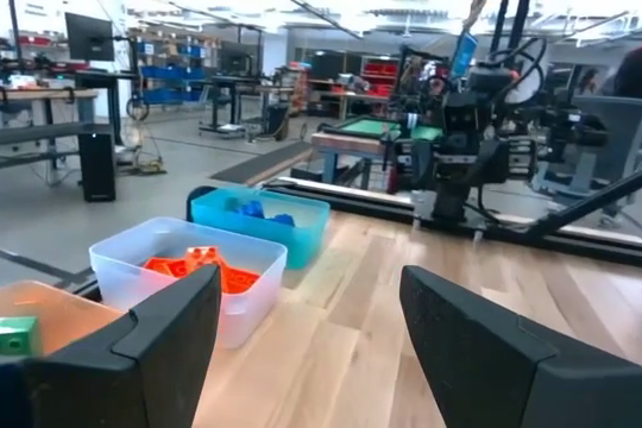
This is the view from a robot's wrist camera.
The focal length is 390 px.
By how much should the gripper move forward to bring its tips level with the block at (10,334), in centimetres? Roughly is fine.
12 cm
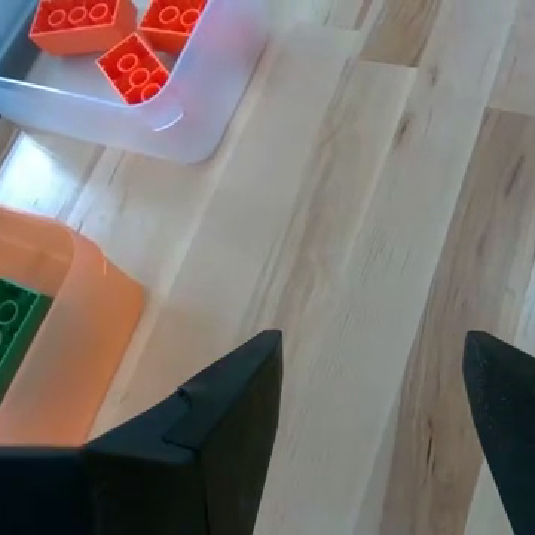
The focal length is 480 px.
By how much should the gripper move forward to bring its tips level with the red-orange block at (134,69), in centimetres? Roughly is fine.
22 cm
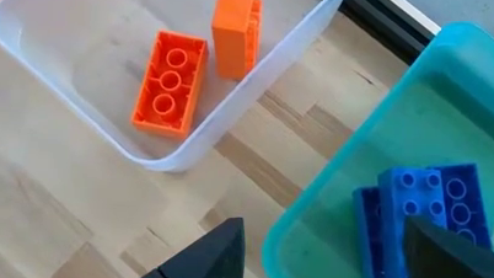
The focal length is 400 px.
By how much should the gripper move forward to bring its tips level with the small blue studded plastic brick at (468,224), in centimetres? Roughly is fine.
12 cm
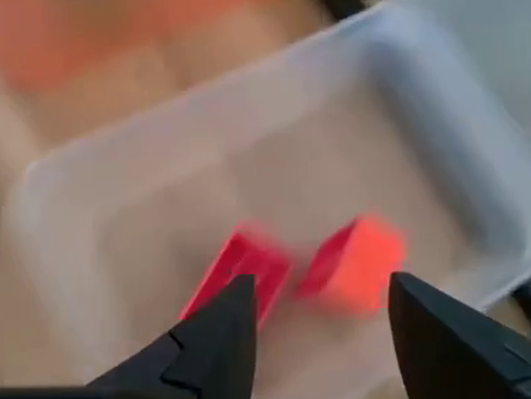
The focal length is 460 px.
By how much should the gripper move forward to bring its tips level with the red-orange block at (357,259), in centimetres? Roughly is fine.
6 cm
